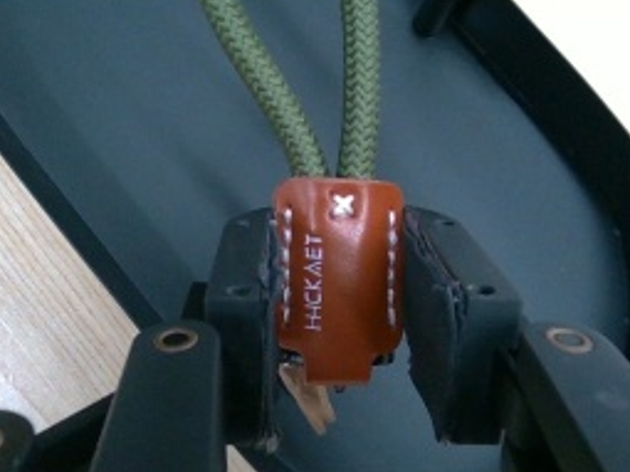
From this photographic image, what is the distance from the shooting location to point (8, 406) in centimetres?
17.4

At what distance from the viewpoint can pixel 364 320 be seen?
8.4cm

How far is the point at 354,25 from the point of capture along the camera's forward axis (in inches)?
3.41

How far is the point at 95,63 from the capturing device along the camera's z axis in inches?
7.40

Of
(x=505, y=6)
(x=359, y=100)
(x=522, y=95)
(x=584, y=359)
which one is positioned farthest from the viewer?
(x=522, y=95)

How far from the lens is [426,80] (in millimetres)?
197

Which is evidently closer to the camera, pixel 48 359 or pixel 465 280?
pixel 465 280

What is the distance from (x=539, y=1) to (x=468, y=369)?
18.0cm

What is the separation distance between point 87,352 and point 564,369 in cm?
15.7

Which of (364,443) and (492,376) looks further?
(364,443)

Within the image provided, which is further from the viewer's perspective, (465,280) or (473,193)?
(473,193)

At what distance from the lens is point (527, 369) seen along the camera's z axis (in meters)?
0.067

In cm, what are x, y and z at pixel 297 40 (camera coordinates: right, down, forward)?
(-0.6, -7.2, 19.5)

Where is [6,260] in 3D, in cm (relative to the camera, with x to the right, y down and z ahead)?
(-10.5, 0.8, 17.9)

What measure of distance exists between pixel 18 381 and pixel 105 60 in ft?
0.377

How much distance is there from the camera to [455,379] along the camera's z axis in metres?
0.073

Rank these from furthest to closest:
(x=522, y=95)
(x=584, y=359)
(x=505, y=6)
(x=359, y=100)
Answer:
(x=522, y=95) → (x=505, y=6) → (x=359, y=100) → (x=584, y=359)

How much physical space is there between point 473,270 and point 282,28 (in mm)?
148

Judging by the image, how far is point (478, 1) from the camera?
182 mm

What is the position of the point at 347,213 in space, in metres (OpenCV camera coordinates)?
(0.005, -0.003, 0.082)

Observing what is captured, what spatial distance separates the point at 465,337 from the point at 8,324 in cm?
16.3

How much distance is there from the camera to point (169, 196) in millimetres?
186

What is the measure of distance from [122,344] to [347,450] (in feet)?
0.274
